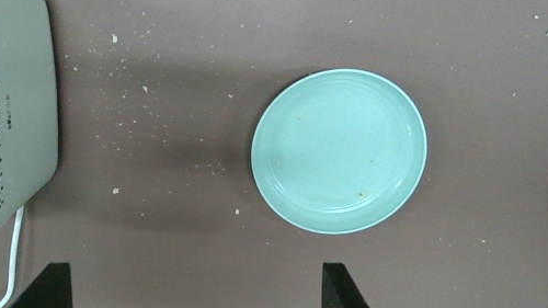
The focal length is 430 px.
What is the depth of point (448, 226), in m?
0.531
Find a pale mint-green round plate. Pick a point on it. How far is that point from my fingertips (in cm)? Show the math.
Where the fingertips would meet: pixel (198, 271), depth ≈ 16.4 cm
Pale mint-green round plate: pixel (339, 147), depth ≈ 50.0 cm
Forward = object depth − fingertip depth = 50.0 − 16.4 = 33.6 cm
Right of the fingertips ≈ 14.5 cm
Down from the fingertips ≈ -1.9 cm
Straight-line distance = √(forward² + right² + down²) = √(33.6² + 14.5² + (-1.9)²) = 36.6 cm
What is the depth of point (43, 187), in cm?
52.4
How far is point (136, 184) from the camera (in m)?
0.521
